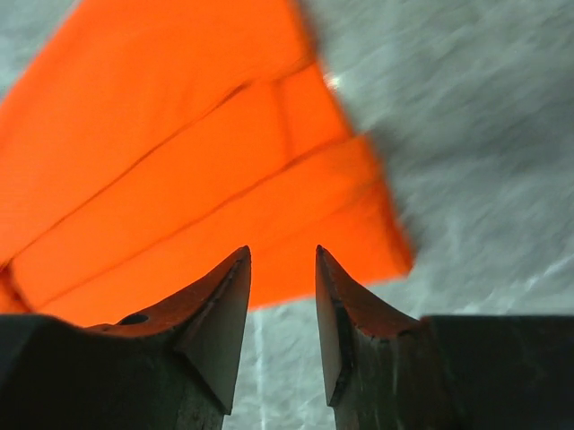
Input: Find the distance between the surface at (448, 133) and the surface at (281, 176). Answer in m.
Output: 0.090 m
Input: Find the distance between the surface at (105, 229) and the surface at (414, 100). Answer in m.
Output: 0.243 m
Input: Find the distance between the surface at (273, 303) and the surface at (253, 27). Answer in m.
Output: 0.171 m
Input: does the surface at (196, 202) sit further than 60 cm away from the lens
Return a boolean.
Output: False
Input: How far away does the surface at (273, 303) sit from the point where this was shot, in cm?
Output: 24.6 cm
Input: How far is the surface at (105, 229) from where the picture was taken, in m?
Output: 0.276 m
